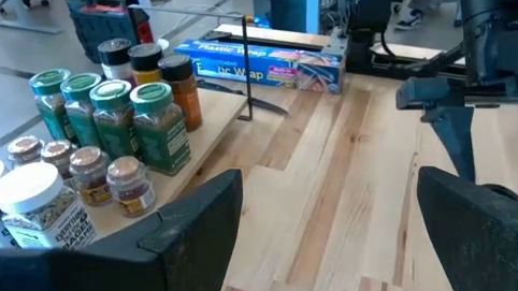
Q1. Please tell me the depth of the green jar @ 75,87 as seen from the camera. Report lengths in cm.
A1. Roughly 39.5cm from the viewpoint.

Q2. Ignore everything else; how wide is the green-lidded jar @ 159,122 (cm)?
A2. It's about 5.2cm across.

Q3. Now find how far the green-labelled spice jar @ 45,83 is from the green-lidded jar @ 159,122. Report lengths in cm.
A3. Approximately 15.3cm.

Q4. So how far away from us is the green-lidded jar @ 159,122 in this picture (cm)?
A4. Close to 38.5cm.

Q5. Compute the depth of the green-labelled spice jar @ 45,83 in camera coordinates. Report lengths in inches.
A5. It's about 16.0in away.

